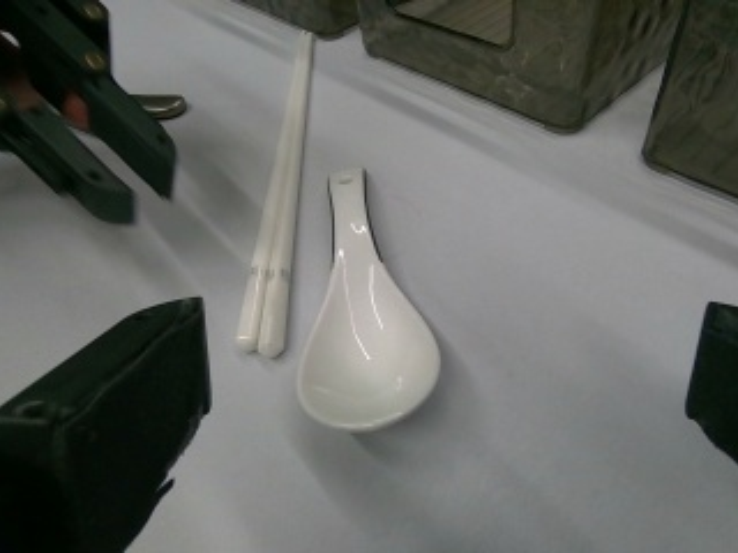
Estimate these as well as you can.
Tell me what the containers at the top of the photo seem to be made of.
They seem to be made of tinted, see-through plastic.

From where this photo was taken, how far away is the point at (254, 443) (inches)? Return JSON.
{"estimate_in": 6.1}

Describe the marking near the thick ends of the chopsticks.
There are thin grey or silvery bands around them.

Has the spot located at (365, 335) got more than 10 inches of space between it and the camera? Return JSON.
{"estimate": false}

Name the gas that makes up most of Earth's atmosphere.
Nitrogen

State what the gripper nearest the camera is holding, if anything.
It isn't holding anything; its dark jaws are open and apart.

